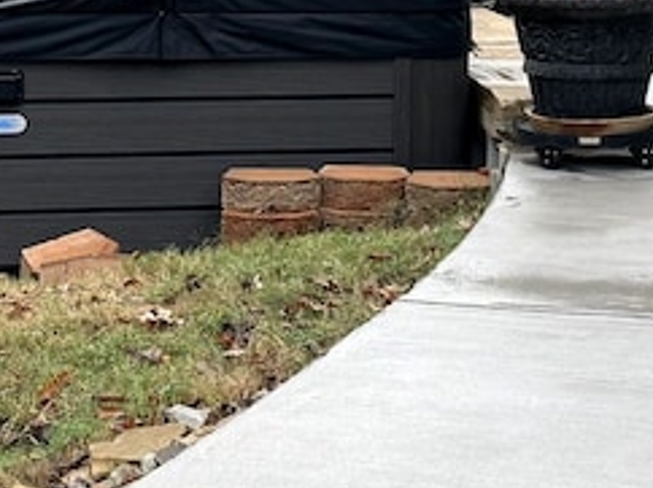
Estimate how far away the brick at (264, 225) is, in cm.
468.0
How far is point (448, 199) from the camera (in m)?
4.656
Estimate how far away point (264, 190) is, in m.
4.703
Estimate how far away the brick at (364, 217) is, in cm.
466.4
